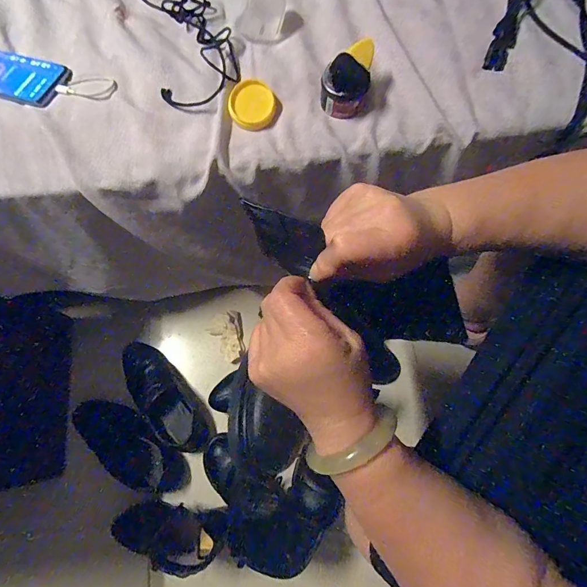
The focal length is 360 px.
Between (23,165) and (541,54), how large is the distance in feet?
2.130

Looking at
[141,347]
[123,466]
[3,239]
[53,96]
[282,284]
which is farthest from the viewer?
[141,347]

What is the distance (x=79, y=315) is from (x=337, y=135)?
67.9 cm

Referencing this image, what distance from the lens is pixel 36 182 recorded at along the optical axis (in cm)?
42.1

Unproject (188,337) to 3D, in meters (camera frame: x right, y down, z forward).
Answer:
(-0.253, 0.105, 0.835)

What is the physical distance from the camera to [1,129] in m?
0.412

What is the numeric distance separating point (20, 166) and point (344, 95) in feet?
1.312

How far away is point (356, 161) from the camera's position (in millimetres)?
453

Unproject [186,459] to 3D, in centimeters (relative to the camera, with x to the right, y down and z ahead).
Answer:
(-23.3, 35.5, 75.0)

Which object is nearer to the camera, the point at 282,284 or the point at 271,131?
the point at 282,284

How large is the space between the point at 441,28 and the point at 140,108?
394 mm

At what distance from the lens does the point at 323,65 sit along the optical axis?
44.1cm

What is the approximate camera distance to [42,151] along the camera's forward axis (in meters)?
0.418

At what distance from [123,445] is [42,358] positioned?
248 millimetres

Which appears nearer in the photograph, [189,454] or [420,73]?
[420,73]

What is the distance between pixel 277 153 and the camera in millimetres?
440

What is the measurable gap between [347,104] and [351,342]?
309 mm

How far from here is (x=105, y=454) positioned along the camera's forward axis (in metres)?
0.707

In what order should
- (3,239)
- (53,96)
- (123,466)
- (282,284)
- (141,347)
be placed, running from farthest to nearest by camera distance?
(141,347), (123,466), (3,239), (53,96), (282,284)

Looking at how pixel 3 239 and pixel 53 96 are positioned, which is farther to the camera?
pixel 3 239

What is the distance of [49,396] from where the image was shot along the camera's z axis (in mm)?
699

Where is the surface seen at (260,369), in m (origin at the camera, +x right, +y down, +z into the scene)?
(-0.023, 0.052, 0.244)

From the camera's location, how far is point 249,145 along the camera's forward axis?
0.439 meters
